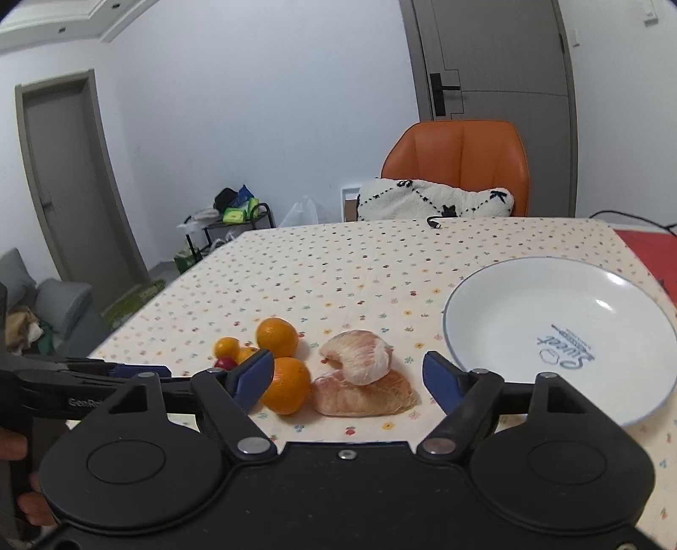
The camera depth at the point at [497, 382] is eight centimetres.
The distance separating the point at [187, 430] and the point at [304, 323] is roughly twenty-six centimetres.
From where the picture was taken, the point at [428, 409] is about twenty centimetres away.
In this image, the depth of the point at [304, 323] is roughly thirty-two centimetres.
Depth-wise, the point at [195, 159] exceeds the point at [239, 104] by twenty-seven centimetres.
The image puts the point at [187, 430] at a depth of six centimetres.
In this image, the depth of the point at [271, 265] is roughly forty-six centimetres.
